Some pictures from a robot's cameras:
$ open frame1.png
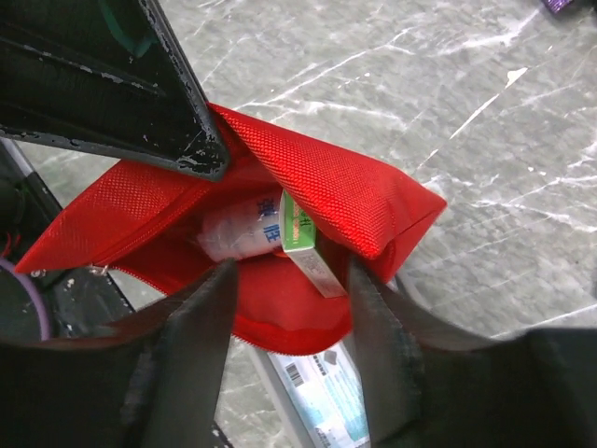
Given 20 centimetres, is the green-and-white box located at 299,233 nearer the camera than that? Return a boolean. true
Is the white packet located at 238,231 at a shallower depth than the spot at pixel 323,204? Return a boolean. false
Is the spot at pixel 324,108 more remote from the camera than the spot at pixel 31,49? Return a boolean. true
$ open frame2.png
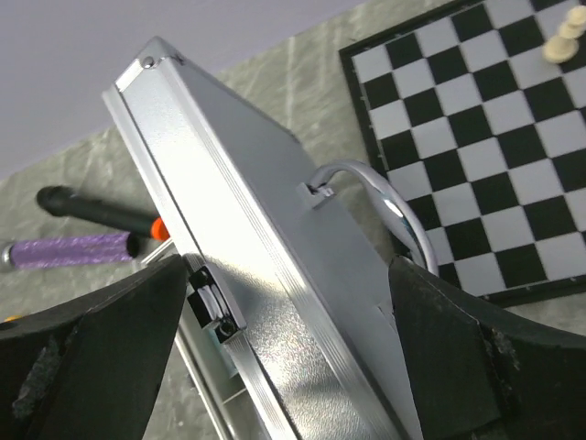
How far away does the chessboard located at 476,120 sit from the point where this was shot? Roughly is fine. 36 centimetres
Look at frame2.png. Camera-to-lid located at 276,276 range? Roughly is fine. 13 centimetres
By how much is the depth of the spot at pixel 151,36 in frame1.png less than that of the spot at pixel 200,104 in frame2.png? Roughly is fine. 4 centimetres
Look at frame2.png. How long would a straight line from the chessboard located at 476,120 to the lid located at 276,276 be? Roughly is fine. 31 centimetres
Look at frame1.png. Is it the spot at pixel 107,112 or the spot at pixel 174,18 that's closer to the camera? the spot at pixel 107,112
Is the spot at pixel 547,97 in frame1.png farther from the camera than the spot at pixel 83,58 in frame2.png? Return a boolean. false
